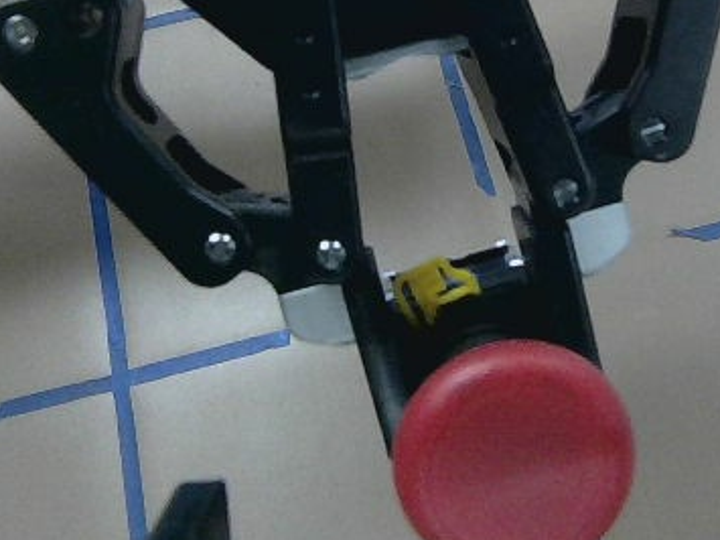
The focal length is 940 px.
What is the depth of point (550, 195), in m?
0.174
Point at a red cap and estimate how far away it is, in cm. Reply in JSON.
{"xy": [514, 441], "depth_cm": 15.0}
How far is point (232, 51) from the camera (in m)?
0.639
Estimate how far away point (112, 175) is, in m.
0.164
